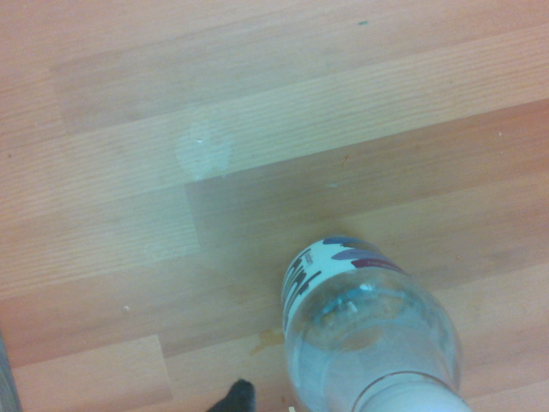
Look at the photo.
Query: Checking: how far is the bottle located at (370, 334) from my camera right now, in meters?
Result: about 0.180 meters
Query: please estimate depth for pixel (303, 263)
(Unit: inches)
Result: about 10.6 inches
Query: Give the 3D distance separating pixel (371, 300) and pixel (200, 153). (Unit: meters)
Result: about 0.156 meters
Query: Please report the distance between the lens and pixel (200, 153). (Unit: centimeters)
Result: about 31.2 centimeters
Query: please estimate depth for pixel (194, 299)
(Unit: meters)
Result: about 0.315 meters
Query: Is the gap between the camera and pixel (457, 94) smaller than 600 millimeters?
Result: yes
